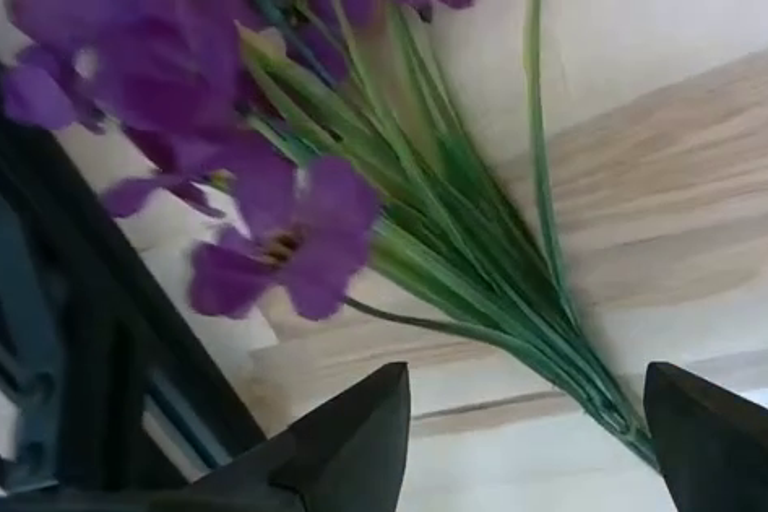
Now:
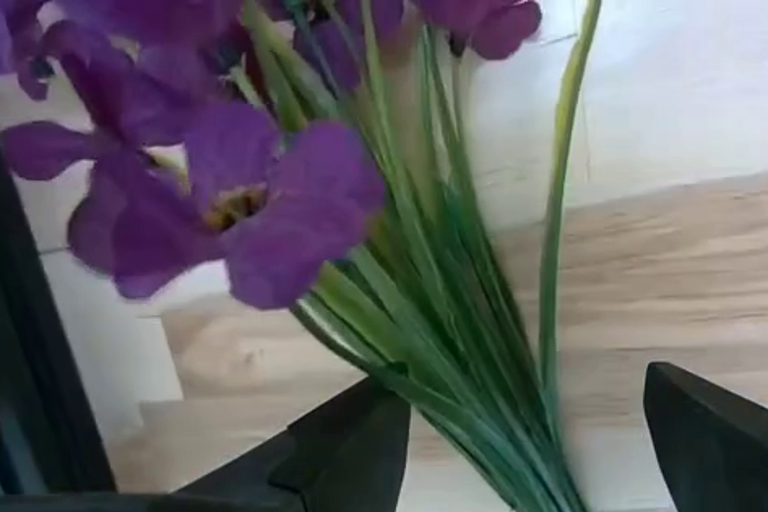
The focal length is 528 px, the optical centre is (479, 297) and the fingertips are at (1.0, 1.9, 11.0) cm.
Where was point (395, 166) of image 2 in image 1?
[393, 139]
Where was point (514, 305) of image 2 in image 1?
[522, 224]
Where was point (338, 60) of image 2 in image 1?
[327, 58]
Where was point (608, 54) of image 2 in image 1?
out of view
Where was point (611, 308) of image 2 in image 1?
[609, 210]
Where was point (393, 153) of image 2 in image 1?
[389, 127]
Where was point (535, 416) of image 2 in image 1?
[557, 315]
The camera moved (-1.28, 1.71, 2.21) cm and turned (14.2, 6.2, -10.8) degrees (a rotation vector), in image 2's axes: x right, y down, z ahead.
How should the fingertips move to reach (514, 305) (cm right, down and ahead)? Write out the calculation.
Same point in image 1: (522, 224)
Lens distortion: small
Without the rotation = (522, 224) rotated by (-14.2, -6.2, 10.8) degrees = (465, 359)
Parallax in y = 359 - 305 = 54 px
Pixels from centre = 359 - 297 = 62 px
Depth = (focal length · move down - pixels from centre · move ahead) / parallax = (528 · 1.71 - 62 · 2.21) / 54 = (902.88 - 137.02) / 54 = 765.86 / 54 = 14.2 cm
Right of the camera = (x - centre x) · depth / focal length = (514 - 479) · 14.2 / 528 = 0.9 cm
Down from the camera = (y - centre y) · depth / focal length = (305 - 297) · 14.2 / 528 = 0.2 cm
From the fingertips = (right, down, depth) - fingertips = (0.9, 0.2, 14.2) - (1.0, 1.9, 11.0) = (-0.1, -1.7, 3.2) cm
Would closing now pinch that exact spot? no
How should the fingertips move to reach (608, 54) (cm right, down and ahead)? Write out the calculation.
Same point in image 1: out of view, so can't triangulate
Depth ≈ 12.2 cm
Right of the camera = (x - centre x) · depth / focal length = (608 - 479) · 12.2 / 528 = 3.0 cm
Down from the camera = (y - centre y) · depth / focal length = (54 - 297) · 12.2 / 528 = -5.6 cm
From the fingertips = (right, down, depth) - fingertips = (3.0, -5.6, 12.2) - (1.0, 1.9, 11.0) = (2.0, -7.5, 1.2) cm
Would closing now pinch that exact spot? no
